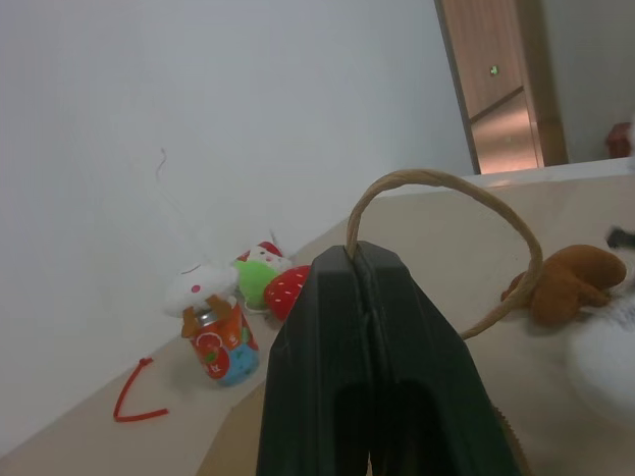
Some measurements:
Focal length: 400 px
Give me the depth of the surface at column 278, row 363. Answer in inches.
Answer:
The surface at column 278, row 363 lies at roughly 2.6 inches from the camera.
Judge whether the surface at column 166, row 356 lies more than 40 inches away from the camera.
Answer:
Nope.
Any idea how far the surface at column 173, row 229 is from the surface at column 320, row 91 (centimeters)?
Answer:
A straight line from the surface at column 173, row 229 to the surface at column 320, row 91 would be 42.9 centimeters long.
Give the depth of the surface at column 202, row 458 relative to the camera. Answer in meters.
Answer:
The surface at column 202, row 458 appears at a camera distance of 0.359 meters.
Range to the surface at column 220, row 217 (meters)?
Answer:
The estimated depth of the surface at column 220, row 217 from the camera is 0.679 meters.
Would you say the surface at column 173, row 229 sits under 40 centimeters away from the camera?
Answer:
Nope.
